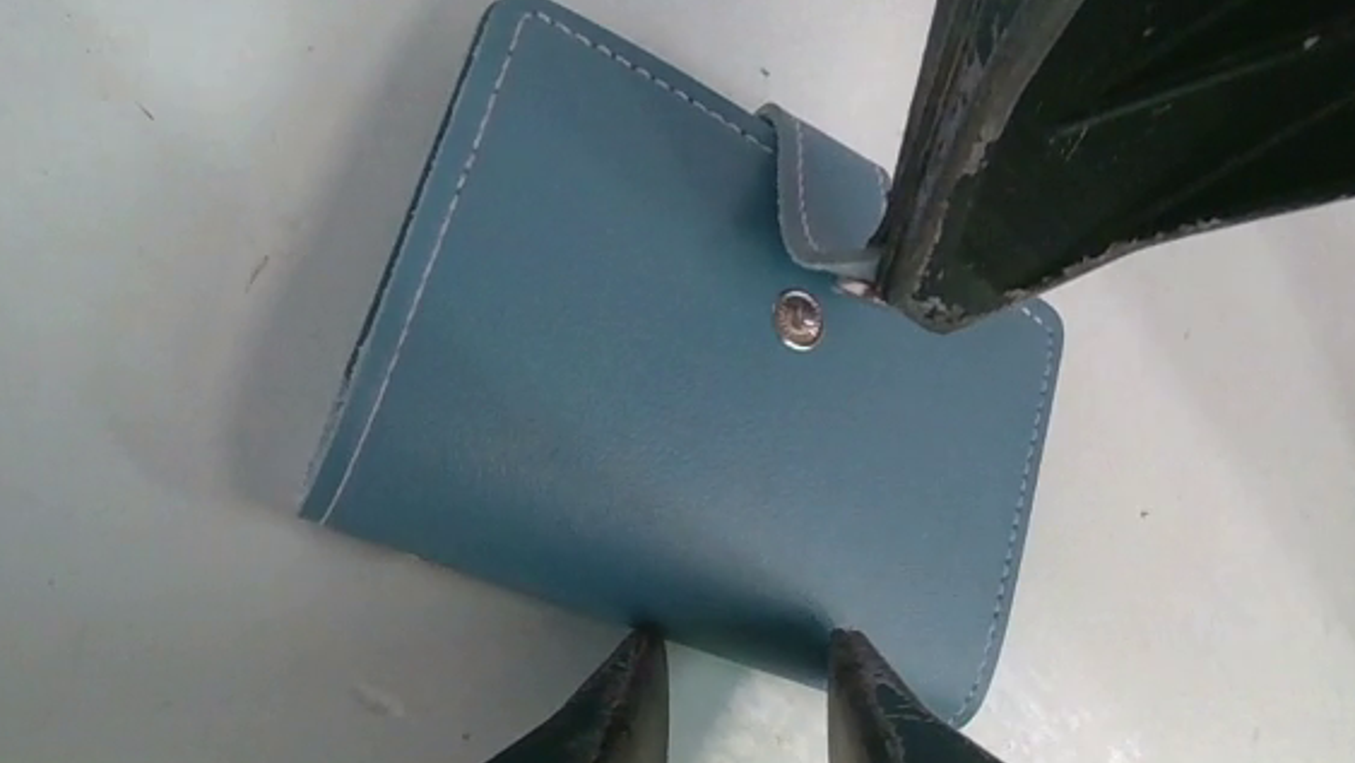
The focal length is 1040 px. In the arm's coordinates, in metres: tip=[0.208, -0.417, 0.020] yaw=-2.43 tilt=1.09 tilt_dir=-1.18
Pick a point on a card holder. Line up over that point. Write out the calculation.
Card holder: at (747, 494)
Going straight down, the gripper lands at: (745, 651)
Offset right in the picture: about -0.004 m
Offset up in the picture: about 0.022 m
Picture right, in the arm's axes = (cos(yaw), sin(yaw)) = (cos(-2.43), sin(-2.43)) = (-0.757, -0.653)
Picture up, in the arm's axes = (-sin(yaw), cos(yaw)) = (0.653, -0.757)
Move = offset right * picture right + offset up * picture up = -0.004 * (-0.757, -0.653) + 0.022 * (0.653, -0.757) = (0.017, -0.014) m
New position = tip + move = (0.208, -0.417) + (0.017, -0.014) = (0.225, -0.431) m
Length of the move = sqrt(0.017^2 + (-0.014)^2) = 0.022 m
Lined up already (within 0.02 m)? 0.022 >= 0.02, so no
